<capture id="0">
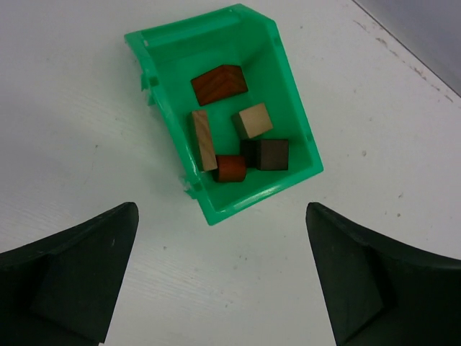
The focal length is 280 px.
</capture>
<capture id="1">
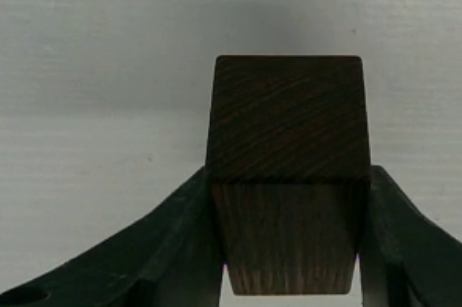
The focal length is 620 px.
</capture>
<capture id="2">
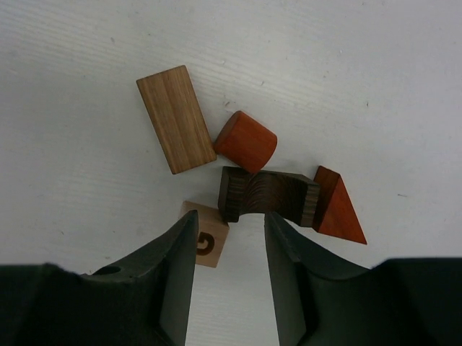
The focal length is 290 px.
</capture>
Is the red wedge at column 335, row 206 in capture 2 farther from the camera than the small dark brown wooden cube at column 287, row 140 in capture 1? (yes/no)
yes

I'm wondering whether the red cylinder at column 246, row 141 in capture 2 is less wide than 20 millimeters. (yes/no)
no

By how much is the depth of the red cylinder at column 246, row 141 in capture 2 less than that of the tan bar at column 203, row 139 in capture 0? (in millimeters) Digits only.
117

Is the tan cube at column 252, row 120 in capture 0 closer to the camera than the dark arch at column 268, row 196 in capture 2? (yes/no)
no

